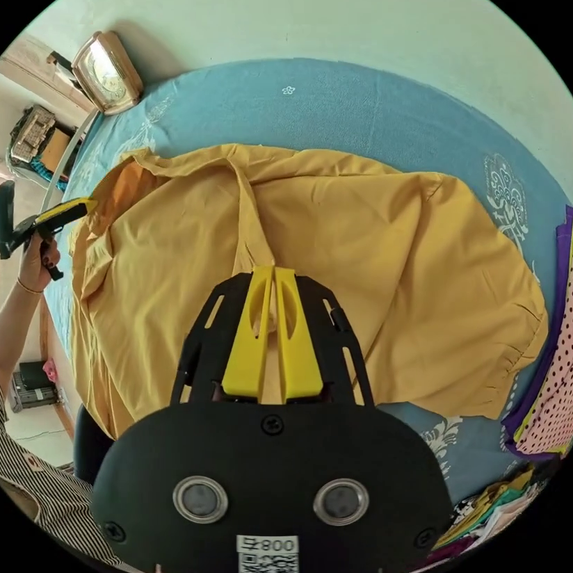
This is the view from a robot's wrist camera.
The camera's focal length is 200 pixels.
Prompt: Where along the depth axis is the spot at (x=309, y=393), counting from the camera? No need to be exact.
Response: Around 6 cm

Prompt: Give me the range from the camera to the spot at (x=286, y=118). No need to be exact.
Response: Around 21 cm

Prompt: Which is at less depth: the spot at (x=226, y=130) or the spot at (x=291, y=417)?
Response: The spot at (x=291, y=417)

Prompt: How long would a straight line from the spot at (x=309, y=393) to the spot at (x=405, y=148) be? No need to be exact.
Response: Around 27 cm

